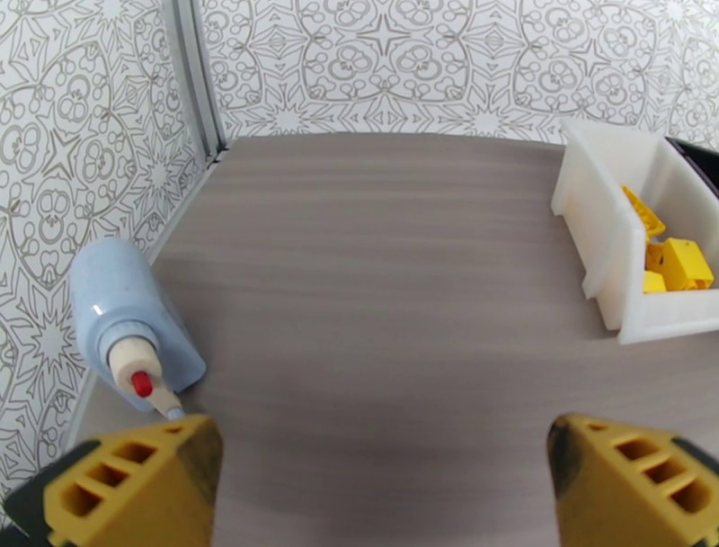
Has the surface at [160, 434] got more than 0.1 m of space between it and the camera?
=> no
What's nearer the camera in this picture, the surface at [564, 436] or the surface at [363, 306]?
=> The surface at [564, 436], it seems.
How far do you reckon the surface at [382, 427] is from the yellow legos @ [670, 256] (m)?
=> Looks like 0.225 m.
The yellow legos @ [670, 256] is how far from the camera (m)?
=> I'd estimate 0.201 m.
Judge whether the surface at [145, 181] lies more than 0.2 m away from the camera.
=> yes
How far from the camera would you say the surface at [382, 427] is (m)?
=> 0.182 m.
